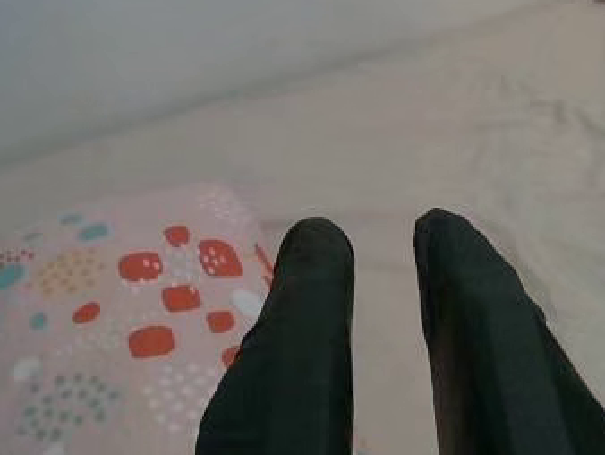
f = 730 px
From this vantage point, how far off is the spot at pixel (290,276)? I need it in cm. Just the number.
9
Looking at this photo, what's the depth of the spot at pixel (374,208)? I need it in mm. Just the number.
782
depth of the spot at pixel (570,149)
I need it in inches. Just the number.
33
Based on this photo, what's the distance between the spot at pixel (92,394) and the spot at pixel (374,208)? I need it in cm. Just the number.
41
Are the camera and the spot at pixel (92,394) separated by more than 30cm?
yes
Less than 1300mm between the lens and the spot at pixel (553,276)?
yes
